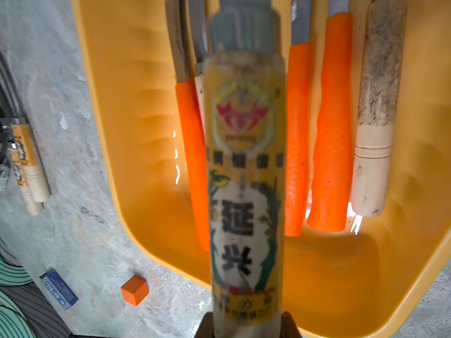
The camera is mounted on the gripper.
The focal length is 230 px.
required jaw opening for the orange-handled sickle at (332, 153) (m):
0.022
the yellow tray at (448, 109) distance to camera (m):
0.134
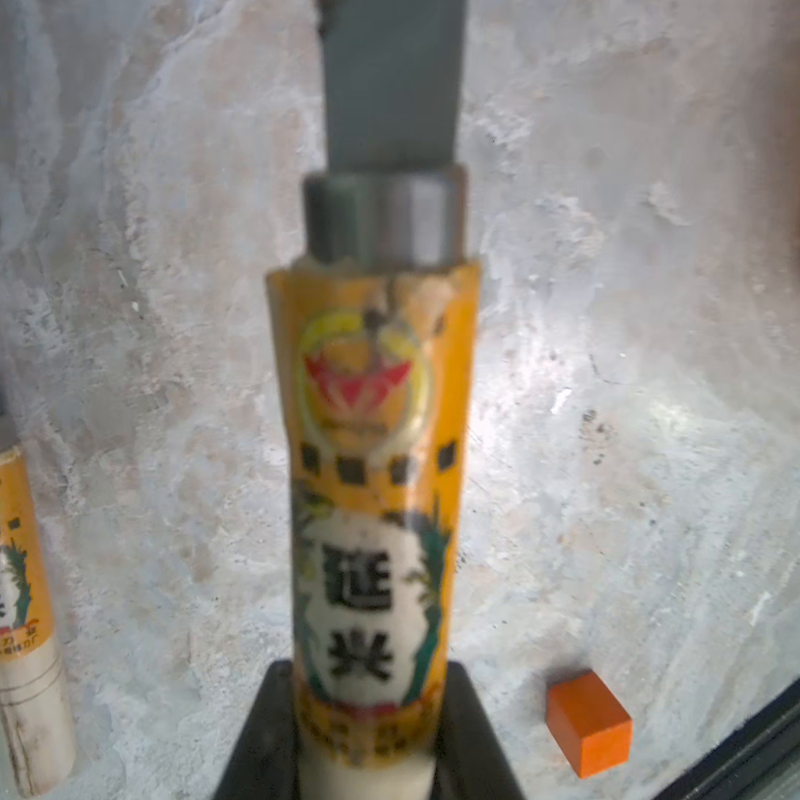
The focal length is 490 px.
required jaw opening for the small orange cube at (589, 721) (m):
0.038
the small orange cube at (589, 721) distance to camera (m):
0.250
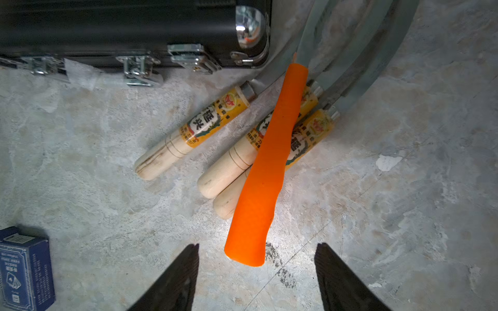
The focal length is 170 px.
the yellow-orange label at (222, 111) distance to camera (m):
0.153
